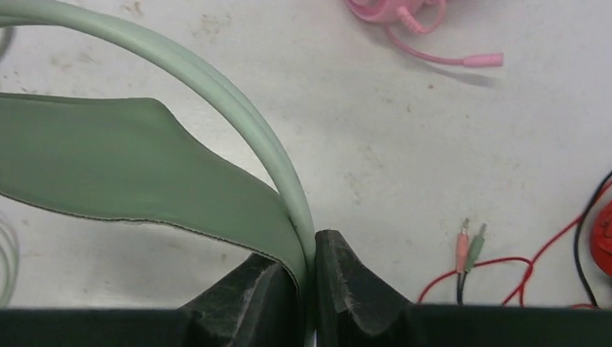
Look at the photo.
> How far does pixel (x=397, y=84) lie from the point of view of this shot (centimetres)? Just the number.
38.2
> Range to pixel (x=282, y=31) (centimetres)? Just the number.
38.1
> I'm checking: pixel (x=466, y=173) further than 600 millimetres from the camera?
No.
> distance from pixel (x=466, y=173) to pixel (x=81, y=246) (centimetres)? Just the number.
33.5
